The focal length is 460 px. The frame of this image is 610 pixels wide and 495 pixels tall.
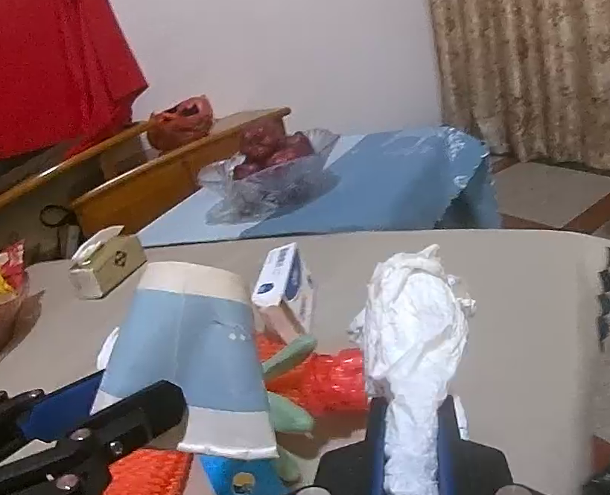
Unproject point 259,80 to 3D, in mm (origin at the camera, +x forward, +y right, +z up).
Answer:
(1964, -229, 744)

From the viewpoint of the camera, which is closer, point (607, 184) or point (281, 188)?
point (281, 188)

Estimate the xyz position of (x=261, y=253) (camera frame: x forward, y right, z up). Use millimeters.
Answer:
(644, -62, -8)

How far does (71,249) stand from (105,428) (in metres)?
1.63

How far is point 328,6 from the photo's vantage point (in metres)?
2.04

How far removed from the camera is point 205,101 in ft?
5.12

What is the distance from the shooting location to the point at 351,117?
2.26m

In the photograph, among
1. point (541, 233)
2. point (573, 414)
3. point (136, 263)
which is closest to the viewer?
point (573, 414)

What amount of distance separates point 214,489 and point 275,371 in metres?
0.10

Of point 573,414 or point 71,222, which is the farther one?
point 71,222

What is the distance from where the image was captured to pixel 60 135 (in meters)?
1.33

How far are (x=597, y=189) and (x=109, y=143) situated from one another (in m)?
1.88

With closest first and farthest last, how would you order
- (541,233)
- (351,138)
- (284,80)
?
1. (541,233)
2. (351,138)
3. (284,80)

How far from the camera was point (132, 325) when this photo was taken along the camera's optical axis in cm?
17.2

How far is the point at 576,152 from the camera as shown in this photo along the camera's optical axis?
6.349 ft

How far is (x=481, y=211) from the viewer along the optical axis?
107.5 centimetres

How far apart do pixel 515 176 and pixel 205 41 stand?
5.107 ft

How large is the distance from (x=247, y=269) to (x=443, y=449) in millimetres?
529

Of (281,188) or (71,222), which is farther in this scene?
(71,222)

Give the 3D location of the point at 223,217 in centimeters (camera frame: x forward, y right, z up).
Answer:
(84.8, -15.4, 5.6)

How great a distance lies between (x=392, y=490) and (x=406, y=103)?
2.53 m

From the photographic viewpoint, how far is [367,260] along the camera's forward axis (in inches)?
20.75

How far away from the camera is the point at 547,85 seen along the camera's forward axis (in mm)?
1924
